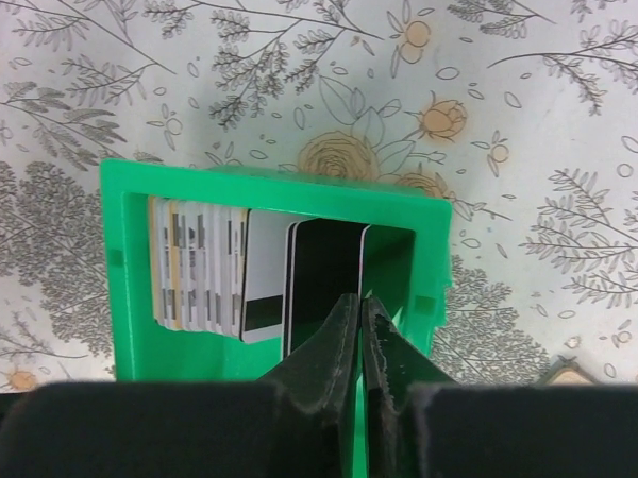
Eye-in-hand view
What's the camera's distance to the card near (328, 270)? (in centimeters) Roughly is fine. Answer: ~17 cm
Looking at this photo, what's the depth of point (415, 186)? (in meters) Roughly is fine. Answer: ~0.22 m
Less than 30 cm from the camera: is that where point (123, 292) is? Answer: yes
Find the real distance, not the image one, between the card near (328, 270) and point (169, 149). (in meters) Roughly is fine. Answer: ~0.12 m
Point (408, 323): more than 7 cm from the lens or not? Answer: yes
